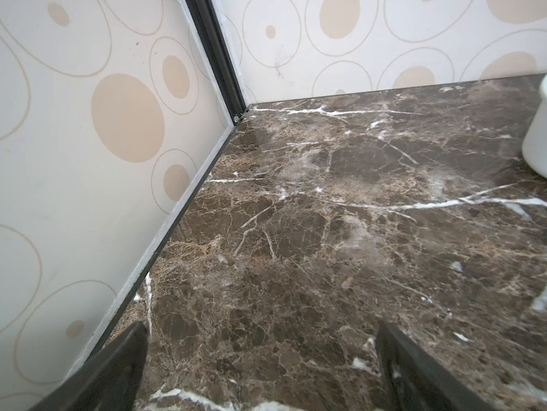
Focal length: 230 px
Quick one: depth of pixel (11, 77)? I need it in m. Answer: Roughly 0.192 metres.
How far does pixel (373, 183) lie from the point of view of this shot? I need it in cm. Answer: Roughly 26.0 centimetres.
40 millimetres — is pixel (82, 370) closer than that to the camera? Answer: No.
